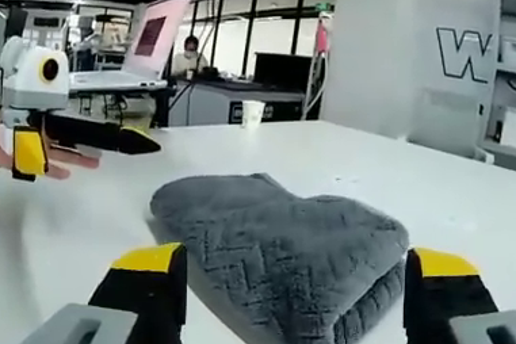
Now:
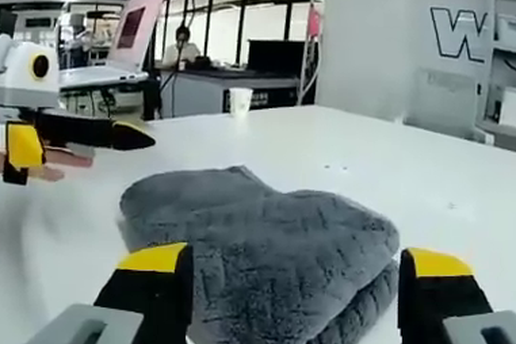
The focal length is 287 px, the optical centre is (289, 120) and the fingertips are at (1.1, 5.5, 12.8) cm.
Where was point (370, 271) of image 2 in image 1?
[387, 262]
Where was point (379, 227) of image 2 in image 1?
[392, 227]
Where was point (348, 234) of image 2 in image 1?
[367, 232]
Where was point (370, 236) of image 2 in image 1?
[385, 234]
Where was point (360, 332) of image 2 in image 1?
[377, 317]
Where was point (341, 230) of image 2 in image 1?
[361, 229]
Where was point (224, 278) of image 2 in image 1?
[263, 266]
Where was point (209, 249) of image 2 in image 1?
[249, 242]
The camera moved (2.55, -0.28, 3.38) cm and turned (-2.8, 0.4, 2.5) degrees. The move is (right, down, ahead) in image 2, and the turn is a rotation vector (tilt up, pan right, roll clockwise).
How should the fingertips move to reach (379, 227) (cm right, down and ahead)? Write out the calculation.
In image 1: (392, 227)
Lens distortion: too large to triangulate
Estimated depth ≈ 21.0 cm
Right of the camera ≈ 7.2 cm
Down from the camera ≈ 8.5 cm
Offset = (right, down, depth) − fingertips = (7.2, 8.5, 21.0) − (1.1, 5.5, 12.8) = (6.1, 3.0, 8.2) cm
Between the fingers? no
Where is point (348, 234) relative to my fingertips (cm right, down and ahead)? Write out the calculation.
In image 1: (367, 232)
Lens distortion: noticeable, but triangulation still works here
Corrected for the turn = (367, 232) rotated by (2.8, -0.4, -2.5) degrees = (368, 213)
Disparity in y = 213 − 234 = -21 px
Pixels from centre = 213 − 120 = 93 px
Depth = (focal length × move down − pixels from centre × move ahead) ÷ disparity = (287 × (-0.28) − 93 × 3.38) ÷ (-21) = (-80.36 − 314.34) ÷ (-21) = -394.7 ÷ (-21) = 18.8 cm
Right of the camera ≈ 4.2 cm
Down from the camera ≈ 8.1 cm
Offset = (right, down, depth) − fingertips = (4.2, 8.1, 18.8) − (1.1, 5.5, 12.8) = (3.1, 2.6, 6.0) cm
Between the fingers? no
